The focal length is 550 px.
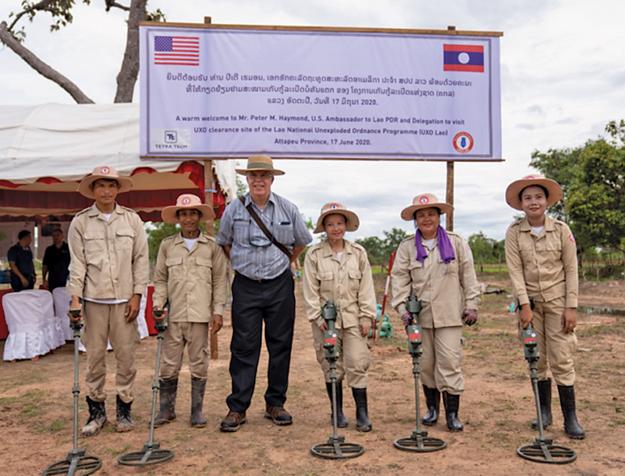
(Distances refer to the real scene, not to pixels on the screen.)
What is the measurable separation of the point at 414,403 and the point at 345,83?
13.0 feet

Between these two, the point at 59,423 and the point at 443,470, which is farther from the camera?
the point at 59,423

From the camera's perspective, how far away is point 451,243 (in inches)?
181

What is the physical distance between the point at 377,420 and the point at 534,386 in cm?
143

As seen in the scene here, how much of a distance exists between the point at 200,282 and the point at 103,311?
0.81m

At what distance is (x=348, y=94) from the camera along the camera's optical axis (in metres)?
6.98

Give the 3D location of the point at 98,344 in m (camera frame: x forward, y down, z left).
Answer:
(4.52, 0.87, 1.75)

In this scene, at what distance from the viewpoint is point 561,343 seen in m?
4.33

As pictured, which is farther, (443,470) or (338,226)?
(338,226)

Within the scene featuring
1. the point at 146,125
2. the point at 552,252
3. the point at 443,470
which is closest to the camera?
the point at 443,470

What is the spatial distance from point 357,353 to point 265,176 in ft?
5.44

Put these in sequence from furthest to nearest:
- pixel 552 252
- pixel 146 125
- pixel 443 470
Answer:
pixel 146 125 > pixel 552 252 > pixel 443 470

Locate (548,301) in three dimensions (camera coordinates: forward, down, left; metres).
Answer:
(4.36, 0.50, -1.87)

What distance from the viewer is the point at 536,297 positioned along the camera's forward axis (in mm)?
4423

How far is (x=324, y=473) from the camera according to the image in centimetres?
365

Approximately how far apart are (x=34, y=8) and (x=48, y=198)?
7849 millimetres

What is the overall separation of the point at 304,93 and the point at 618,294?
1705 cm

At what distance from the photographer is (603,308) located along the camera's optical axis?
15146mm

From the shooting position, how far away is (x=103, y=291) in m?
4.47

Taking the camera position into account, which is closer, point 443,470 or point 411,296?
point 443,470

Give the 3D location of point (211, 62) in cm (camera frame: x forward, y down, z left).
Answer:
(686, -219, 126)

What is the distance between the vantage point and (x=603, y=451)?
395 cm

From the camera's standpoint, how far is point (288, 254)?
4.75m
